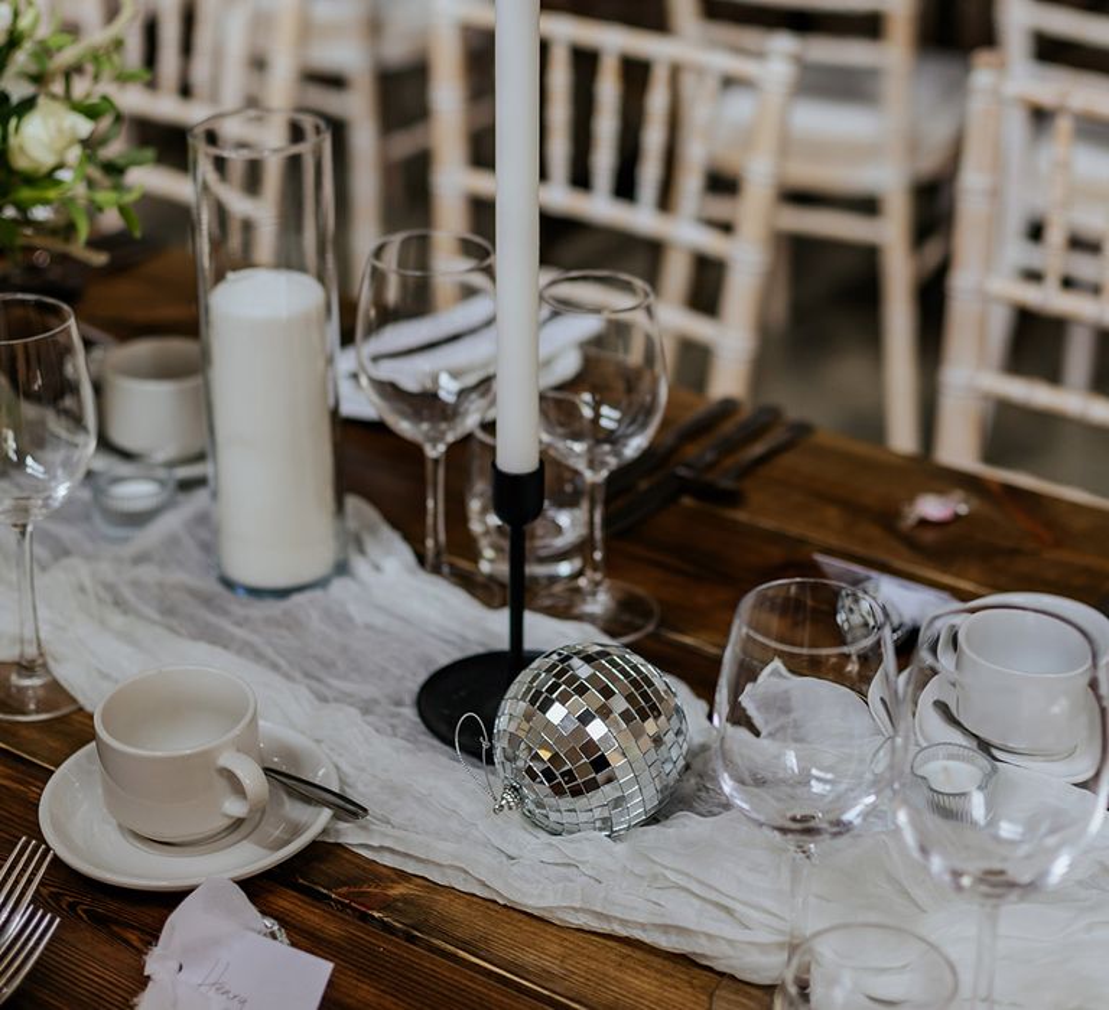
Q: How far away does the white saucer at 184,864 sit from the point where this was shot? A rough figure will do. Answer in a sentence.
A: The white saucer at 184,864 is at a depth of 1.3 meters.
Q: Give the depth of the wine glass at 805,717 relative to the camera. A rough figure will do. Answer in a sentence.
A: The distance from the camera to the wine glass at 805,717 is 1.2 meters.
Q: Straight-line distance, the white saucer at 184,864 to the wine glass at 805,717? A rough figure will do. Answer in a sentence.
A: Taking depth into account, the white saucer at 184,864 and the wine glass at 805,717 are 0.3 meters apart.
Q: Estimate the distance from the camera to the glass cylinder vase. A rough figure will do. Answer in a sentence.
A: The z-distance from the camera to the glass cylinder vase is 1.5 meters.
Q: distance from the spot at pixel 299,179 to the glass cylinder vase at 267,344? A rough figure will do. Answer in a sentence.
A: The straight-line distance between the spot at pixel 299,179 and the glass cylinder vase at 267,344 is 0.1 meters.
Q: distance camera the folded napkin at 455,355
A rough figure will do. Answer in a sentence.
A: The distance between the lens and the folded napkin at 455,355 is 1.6 meters.
